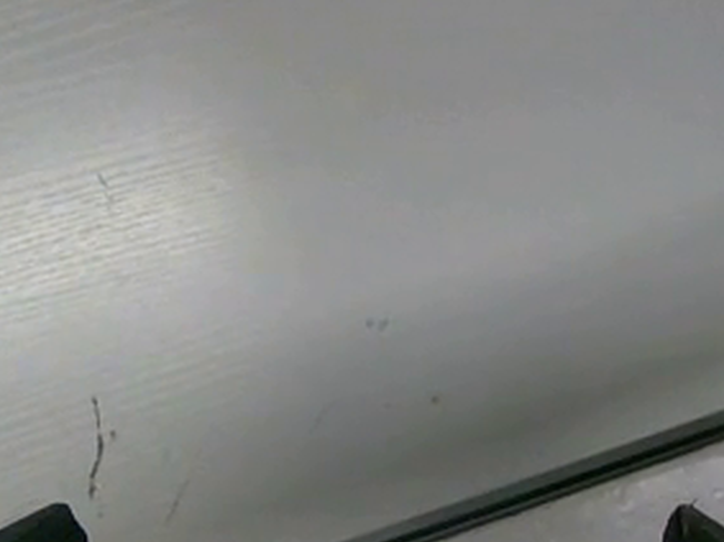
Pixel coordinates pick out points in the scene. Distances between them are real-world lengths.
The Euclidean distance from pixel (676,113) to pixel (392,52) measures 12.3 centimeters.
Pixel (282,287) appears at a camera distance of 41.0 centimeters.
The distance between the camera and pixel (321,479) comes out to 41.1 centimeters.
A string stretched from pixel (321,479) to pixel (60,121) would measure 17.4 centimeters.
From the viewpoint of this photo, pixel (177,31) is 40.6 centimeters away.
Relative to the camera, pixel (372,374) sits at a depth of 41.4 centimeters.
